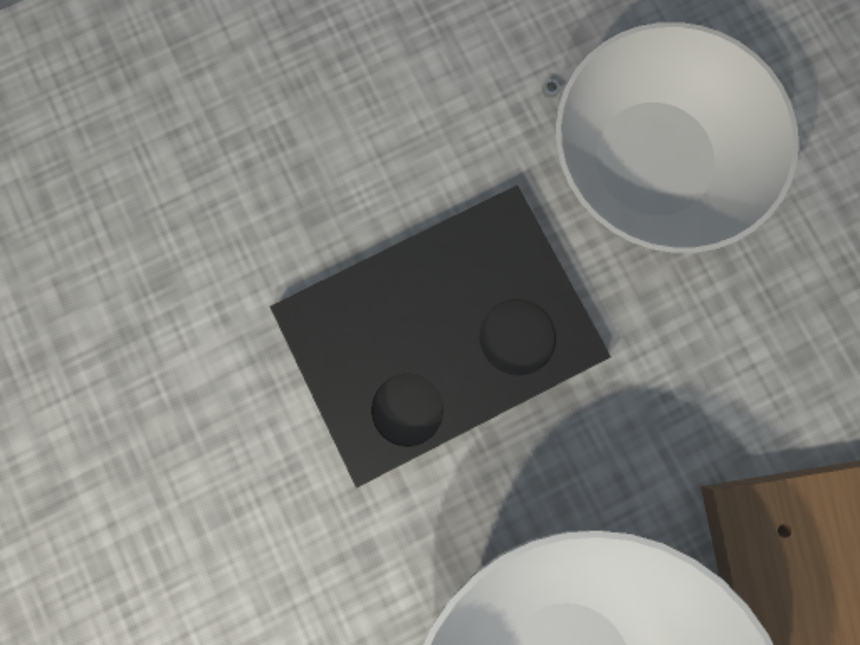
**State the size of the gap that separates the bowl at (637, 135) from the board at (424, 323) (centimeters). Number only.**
2.7

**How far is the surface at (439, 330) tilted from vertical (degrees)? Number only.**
90

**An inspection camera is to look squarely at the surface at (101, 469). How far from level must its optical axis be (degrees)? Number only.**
90

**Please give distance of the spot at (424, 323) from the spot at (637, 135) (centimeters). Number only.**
17.7

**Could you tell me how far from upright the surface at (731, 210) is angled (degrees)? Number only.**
41

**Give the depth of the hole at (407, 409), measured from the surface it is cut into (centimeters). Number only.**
1.1

